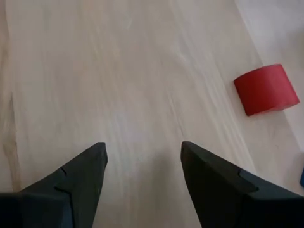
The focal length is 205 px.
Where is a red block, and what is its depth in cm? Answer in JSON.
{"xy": [266, 89], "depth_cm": 13.8}
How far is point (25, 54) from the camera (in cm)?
11.4
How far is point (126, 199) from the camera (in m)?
0.105
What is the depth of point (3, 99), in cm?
10.4
